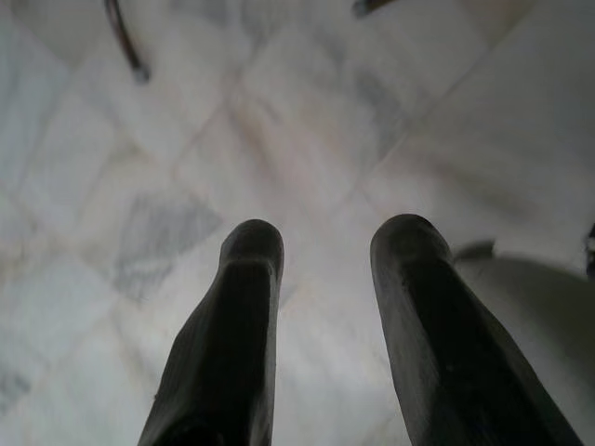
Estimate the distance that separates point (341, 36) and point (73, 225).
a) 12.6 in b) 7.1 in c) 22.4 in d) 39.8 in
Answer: c
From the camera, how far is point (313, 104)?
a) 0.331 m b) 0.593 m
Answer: b
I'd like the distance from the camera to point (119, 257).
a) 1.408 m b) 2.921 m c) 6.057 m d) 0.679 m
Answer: d
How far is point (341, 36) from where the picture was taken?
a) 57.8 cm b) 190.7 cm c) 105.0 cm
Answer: a
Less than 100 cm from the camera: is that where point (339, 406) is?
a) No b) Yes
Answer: b
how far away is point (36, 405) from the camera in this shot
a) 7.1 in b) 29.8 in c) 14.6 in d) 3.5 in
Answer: b
